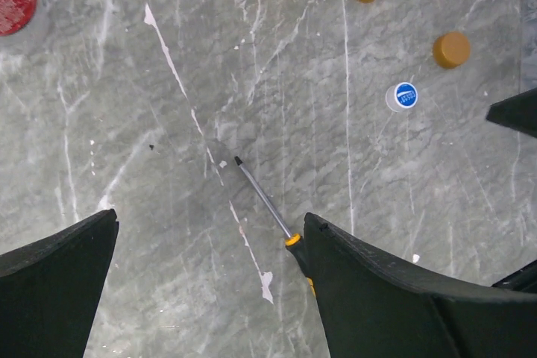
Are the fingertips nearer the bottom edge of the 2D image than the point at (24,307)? No.
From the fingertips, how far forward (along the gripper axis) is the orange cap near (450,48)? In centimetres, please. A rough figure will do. Approx. 27 cm.
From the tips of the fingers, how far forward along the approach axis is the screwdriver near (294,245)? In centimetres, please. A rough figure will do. Approximately 7 cm.
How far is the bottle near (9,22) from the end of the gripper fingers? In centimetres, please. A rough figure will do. 25 cm in a straight line.
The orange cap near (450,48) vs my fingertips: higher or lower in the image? In the image, the orange cap near (450,48) appears higher than the fingertips.
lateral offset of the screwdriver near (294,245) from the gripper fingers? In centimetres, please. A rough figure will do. Maybe 8 cm to the right.
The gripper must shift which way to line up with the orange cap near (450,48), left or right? For the orange cap near (450,48), it's right.
